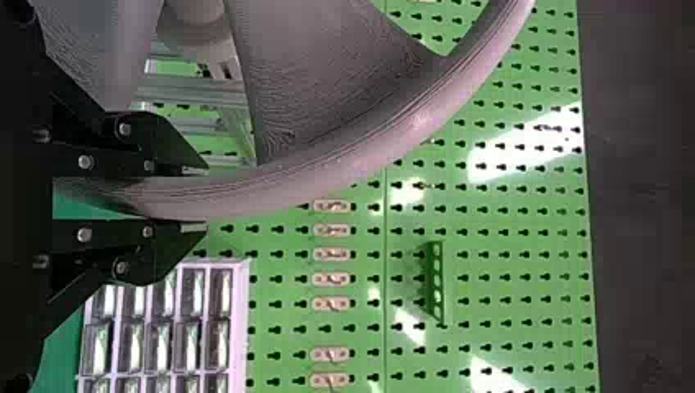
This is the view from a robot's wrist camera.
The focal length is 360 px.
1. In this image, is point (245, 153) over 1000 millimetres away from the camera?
No.
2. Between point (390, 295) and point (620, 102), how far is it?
852 millimetres
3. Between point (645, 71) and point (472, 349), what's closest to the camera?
That's point (472, 349).
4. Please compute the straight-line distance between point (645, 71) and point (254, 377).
1283 millimetres or so.
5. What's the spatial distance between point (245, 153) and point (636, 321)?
Just about 1049 millimetres.
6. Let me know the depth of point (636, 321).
Its depth is about 907 millimetres.
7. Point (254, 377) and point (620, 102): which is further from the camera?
Probably point (620, 102).
